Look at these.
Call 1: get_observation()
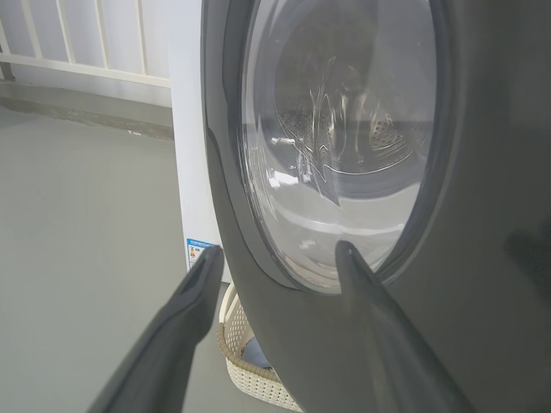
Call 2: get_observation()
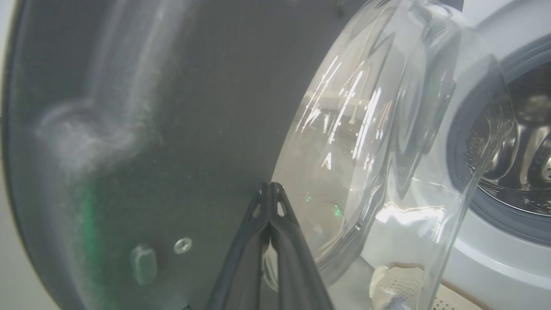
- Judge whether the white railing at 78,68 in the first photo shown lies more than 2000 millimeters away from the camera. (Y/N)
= N
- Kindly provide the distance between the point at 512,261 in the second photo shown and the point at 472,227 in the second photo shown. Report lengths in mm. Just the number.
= 78
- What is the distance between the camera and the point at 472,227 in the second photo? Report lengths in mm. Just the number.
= 367
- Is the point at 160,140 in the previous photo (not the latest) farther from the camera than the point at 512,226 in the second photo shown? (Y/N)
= Y
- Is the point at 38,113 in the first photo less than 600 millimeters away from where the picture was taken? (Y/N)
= N
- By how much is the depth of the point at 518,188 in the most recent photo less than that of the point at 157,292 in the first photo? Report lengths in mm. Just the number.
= 293
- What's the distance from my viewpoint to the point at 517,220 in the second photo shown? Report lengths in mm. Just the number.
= 327
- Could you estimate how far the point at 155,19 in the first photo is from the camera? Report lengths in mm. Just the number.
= 941
